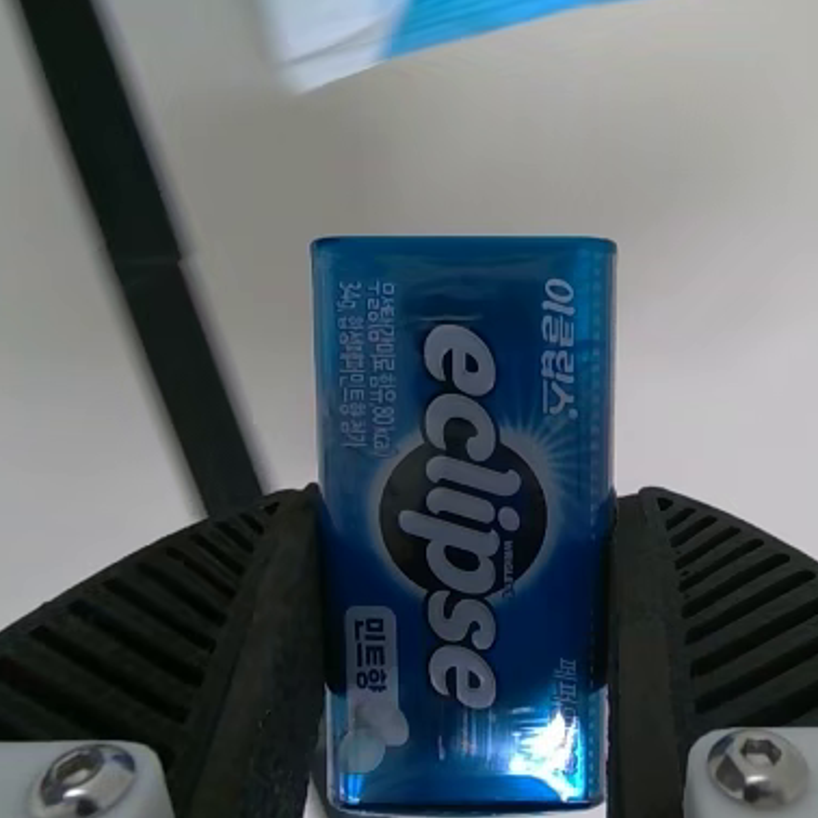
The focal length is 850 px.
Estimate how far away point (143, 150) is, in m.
0.20
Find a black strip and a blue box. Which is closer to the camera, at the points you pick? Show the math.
Black strip: pixel (89, 100), depth ≈ 19.6 cm
Blue box: pixel (459, 349), depth ≈ 10.0 cm
Compare the depths: 10.0 < 19.6
Answer: blue box
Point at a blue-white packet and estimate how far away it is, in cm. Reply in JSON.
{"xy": [349, 5], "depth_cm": 17.1}
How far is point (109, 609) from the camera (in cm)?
8.8
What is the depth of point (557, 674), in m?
0.10
